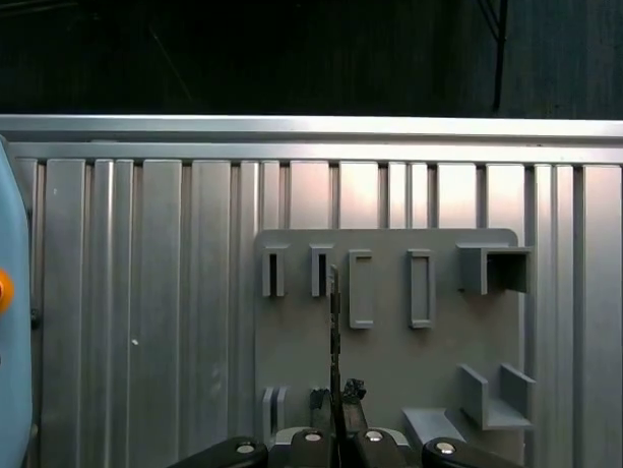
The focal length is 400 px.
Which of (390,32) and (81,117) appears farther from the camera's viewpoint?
(390,32)

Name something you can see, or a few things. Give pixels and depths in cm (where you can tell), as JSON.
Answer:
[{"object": "stick", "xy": [333, 323]}, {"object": "grey plate", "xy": [390, 370], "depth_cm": 31.2}, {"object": "table", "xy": [136, 292], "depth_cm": 31.9}]

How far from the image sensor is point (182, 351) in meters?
0.317

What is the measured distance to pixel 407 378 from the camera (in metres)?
0.312

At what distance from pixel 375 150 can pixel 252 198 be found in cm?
10.5

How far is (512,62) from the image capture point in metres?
1.138

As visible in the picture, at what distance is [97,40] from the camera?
1.118 metres

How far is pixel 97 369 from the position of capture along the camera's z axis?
31.7 centimetres

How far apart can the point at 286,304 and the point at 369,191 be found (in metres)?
0.110

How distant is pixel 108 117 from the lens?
0.321 meters

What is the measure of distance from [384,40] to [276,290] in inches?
41.24

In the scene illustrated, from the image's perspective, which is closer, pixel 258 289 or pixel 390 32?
pixel 258 289

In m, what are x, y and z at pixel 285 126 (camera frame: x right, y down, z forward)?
(-0.021, -0.085, 0.320)

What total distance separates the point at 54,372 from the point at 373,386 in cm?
25.4

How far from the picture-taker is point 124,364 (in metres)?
0.317

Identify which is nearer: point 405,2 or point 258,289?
point 258,289

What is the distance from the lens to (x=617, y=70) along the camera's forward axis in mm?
1154

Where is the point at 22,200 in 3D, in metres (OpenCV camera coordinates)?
(-0.216, -0.025, 0.296)
